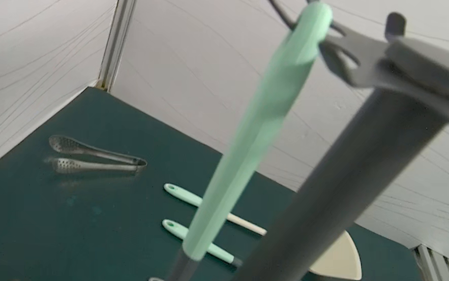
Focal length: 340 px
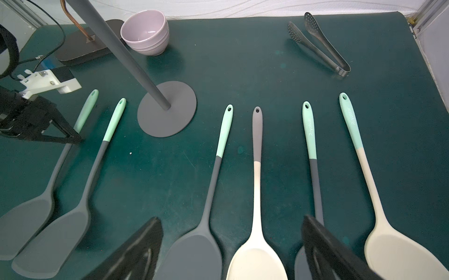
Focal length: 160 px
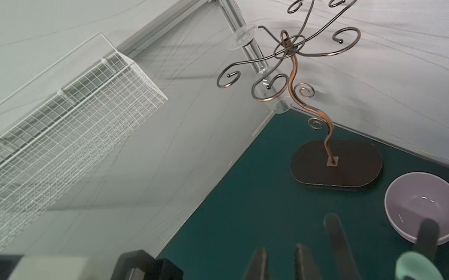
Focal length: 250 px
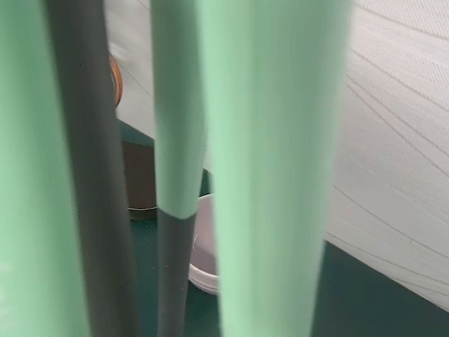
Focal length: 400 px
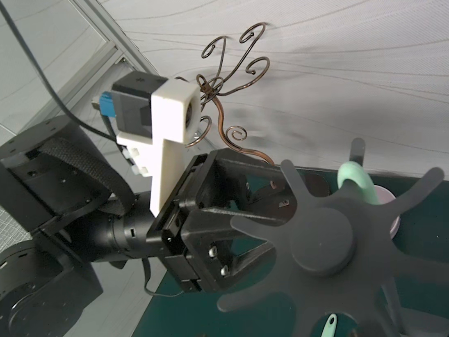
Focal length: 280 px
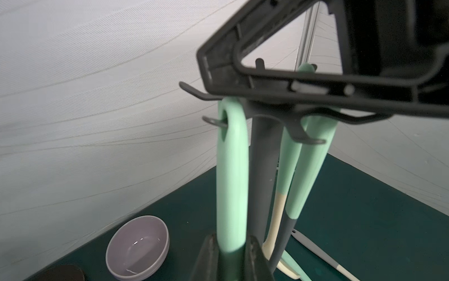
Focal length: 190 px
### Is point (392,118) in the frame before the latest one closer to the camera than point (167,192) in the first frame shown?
yes

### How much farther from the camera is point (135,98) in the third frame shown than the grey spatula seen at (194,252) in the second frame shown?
13.9 inches

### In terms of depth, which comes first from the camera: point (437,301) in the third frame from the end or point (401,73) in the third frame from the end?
point (401,73) in the third frame from the end

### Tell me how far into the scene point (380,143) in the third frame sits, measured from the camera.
21.4 inches

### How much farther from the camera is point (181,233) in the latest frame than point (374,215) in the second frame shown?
8.2 inches

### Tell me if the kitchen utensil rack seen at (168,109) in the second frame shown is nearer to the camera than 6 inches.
no

